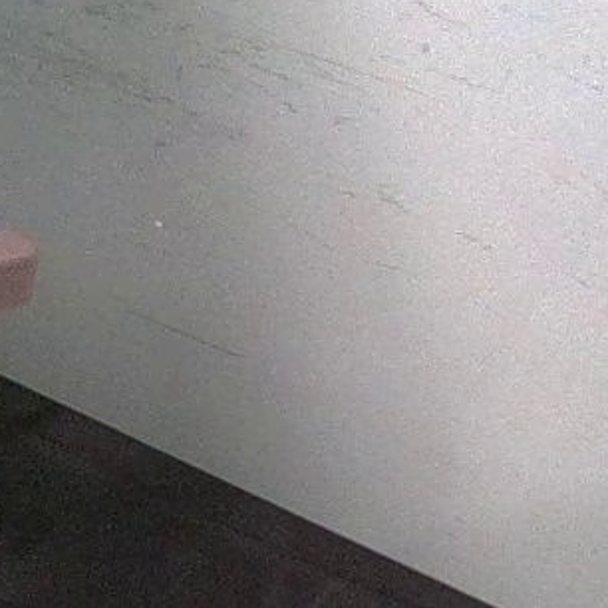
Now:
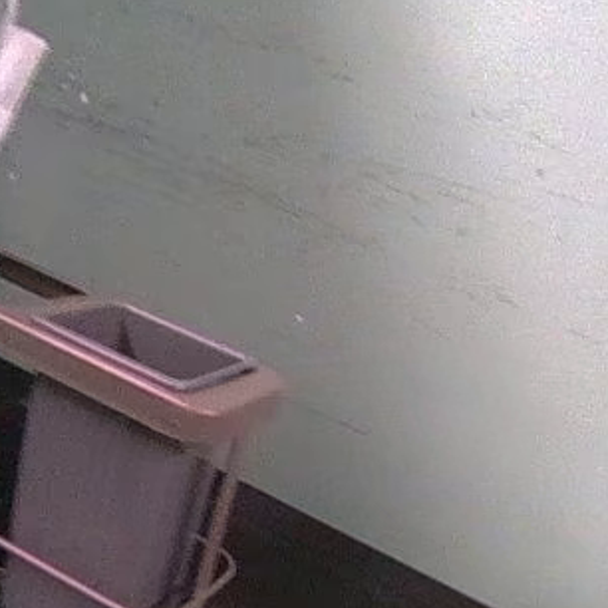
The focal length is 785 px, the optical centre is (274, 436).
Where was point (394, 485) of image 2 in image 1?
[272, 413]
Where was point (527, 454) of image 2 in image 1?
[415, 373]
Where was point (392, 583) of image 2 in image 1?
[255, 527]
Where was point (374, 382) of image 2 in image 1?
[246, 297]
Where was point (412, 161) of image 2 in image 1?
[281, 35]
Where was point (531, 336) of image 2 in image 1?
[418, 241]
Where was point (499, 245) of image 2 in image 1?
[382, 135]
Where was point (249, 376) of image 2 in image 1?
out of view
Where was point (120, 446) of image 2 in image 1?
out of view
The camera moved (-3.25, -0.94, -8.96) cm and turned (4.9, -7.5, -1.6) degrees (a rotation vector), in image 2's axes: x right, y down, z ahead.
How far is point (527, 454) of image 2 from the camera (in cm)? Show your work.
Same point in image 1: (415, 373)
Lens distortion: small
Without the rotation = (415, 373) rotated by (-4.9, 7.5, 1.6) degrees = (525, 445)
Parallax in y = 445 - 454 = -9 px, too small to triangulate
Depth by eye ~ 77.1 cm
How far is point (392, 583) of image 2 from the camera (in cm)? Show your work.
Same point in image 1: (255, 527)
Lens distortion: small
Without the rotation = (255, 527) rotated by (-4.9, 7.5, 1.6) degrees = (355, 598)
Parallax in x = 355 - 392 = -37 px
Pixels from centre = 355 - 274 = 81 px
Depth = (focal length * move right - pixels from centre * move ahead) / parallax = (785 * (-3.25) - 81 * (-8.96)) / (-37) = (-2551.25 - (-725.76)) / (-37) = -1825.49 / (-37) = 49.3 cm
